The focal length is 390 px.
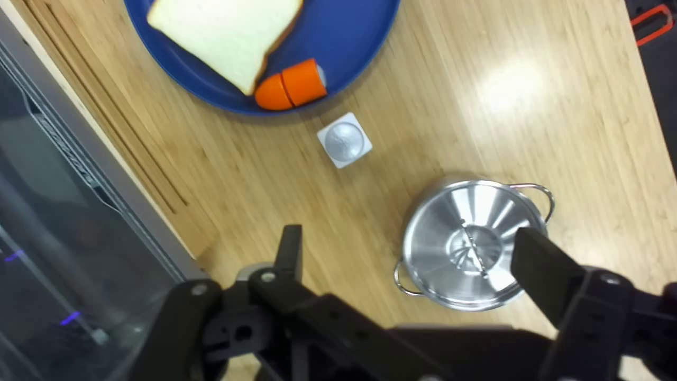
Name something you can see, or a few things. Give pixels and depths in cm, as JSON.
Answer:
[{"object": "lid", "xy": [433, 248], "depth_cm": 33.8}, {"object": "white shaker", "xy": [344, 141], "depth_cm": 31.4}]

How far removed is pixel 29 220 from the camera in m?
0.338

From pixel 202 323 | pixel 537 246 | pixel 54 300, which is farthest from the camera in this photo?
pixel 54 300

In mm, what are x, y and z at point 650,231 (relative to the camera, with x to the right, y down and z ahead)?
(301, 38, 375)

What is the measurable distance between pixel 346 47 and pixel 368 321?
310 millimetres

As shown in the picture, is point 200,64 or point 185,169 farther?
point 185,169

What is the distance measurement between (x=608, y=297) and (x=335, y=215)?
306mm

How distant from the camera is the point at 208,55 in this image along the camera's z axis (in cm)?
34.4

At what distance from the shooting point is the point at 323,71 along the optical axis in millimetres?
360

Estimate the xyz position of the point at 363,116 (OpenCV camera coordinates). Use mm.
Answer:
(24, -73, 370)

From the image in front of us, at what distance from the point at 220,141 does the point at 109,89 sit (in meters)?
0.111

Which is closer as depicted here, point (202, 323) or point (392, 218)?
point (202, 323)

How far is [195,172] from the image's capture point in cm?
40.0

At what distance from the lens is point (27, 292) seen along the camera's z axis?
1.177ft

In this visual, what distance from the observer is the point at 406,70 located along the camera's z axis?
35.6cm

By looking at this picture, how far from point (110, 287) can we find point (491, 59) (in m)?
0.400

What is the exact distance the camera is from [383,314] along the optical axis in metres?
0.425

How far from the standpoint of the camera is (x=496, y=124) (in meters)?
0.362
